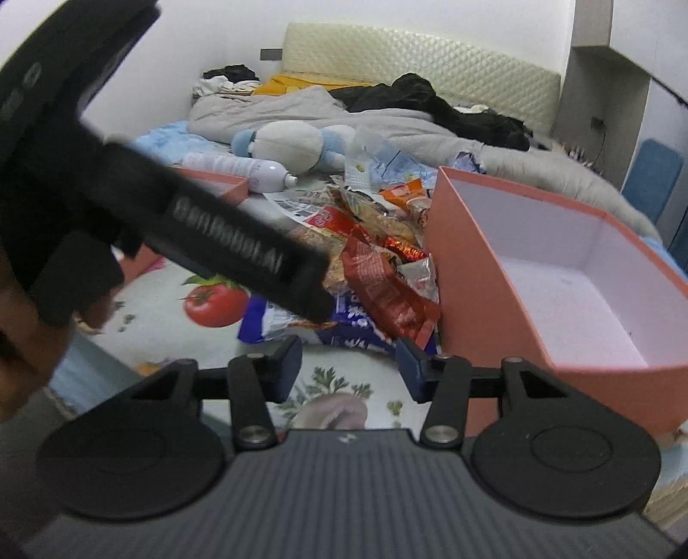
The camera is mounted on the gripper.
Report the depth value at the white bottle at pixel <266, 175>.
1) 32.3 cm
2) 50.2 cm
2
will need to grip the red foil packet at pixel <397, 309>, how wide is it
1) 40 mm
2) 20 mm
1
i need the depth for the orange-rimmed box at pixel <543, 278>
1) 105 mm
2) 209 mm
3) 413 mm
3
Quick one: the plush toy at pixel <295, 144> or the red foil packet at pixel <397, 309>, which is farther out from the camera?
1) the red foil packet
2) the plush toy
2
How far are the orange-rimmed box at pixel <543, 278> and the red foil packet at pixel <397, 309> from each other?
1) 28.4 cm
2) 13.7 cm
1
